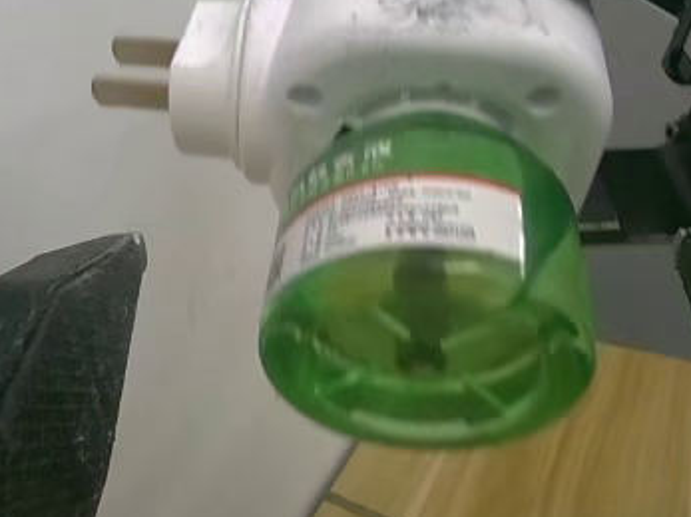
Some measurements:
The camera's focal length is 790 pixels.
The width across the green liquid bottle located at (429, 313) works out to 3.9 cm.
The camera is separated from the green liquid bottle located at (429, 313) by 9.3 cm.
